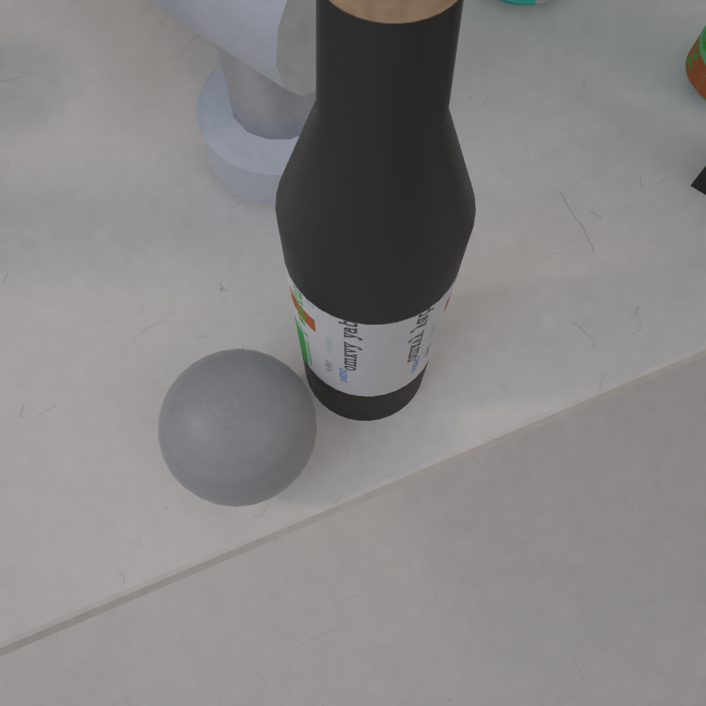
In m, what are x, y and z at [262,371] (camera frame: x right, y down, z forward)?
(-0.036, 0.007, 0.252)

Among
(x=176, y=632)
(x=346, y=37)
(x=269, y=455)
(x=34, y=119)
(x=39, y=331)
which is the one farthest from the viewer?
(x=176, y=632)

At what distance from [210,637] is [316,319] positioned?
0.905 m

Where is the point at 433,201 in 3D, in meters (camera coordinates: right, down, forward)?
(0.020, -0.039, 0.161)

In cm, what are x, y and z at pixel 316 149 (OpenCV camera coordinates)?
(-0.9, -5.0, 15.5)

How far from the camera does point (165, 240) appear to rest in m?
0.343

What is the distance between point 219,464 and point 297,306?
0.069 meters

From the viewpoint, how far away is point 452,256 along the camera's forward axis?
0.591 ft

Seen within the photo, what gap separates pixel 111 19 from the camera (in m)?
0.401

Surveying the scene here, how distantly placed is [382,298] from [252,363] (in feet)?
0.292

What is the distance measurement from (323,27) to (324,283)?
7.3cm

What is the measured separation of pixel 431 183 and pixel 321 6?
0.050m

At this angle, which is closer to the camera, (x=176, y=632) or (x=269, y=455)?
(x=269, y=455)

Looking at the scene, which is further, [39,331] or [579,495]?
[579,495]

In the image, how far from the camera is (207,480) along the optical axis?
0.244 m

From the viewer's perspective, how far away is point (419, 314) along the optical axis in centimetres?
20.1

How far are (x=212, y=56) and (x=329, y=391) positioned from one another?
24.2 cm

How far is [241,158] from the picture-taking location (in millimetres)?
321

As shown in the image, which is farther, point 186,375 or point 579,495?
point 579,495

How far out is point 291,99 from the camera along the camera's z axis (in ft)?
0.988

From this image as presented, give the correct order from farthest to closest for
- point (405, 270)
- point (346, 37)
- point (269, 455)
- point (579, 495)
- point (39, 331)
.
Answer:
point (579, 495)
point (39, 331)
point (269, 455)
point (405, 270)
point (346, 37)

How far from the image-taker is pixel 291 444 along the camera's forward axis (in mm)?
249

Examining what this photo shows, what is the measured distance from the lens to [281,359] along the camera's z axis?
31.8cm
